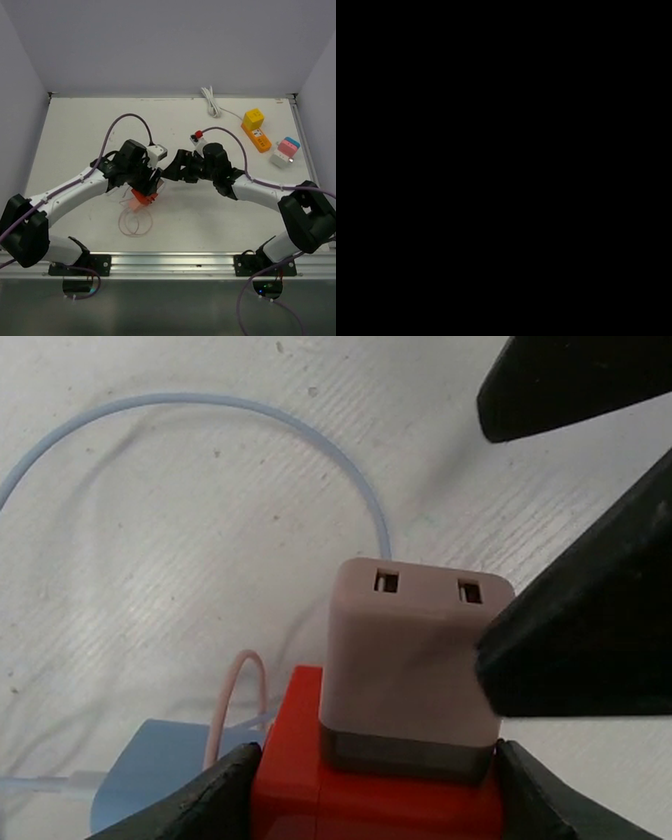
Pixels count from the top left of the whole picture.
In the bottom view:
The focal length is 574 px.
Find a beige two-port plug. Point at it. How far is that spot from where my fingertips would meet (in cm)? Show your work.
Where the fingertips would meet: at (381, 749), depth ≈ 14.8 cm
Beige two-port plug: at (404, 657), depth ≈ 11.8 cm
Ahead = object depth - fingertip depth = 11.8 - 14.8 = -3.0 cm
Right of the fingertips ≈ 0.6 cm
Down from the fingertips ≈ -2.4 cm
Total distance = sqrt(ahead^2 + right^2 + down^2) = sqrt((-3.0)^2 + 0.6^2 + (-2.4)^2) = 3.9 cm
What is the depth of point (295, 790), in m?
0.128
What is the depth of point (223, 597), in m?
0.220
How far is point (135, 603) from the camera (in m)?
0.215
